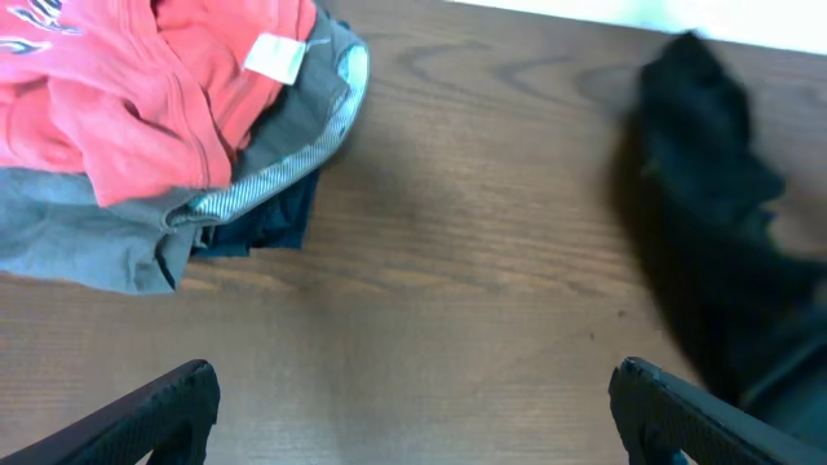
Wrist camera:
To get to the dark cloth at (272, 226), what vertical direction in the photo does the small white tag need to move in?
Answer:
Down.
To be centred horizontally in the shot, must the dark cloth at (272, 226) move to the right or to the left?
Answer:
Right.
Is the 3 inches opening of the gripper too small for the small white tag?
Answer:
No.
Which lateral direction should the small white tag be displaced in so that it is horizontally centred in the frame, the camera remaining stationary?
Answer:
Right.
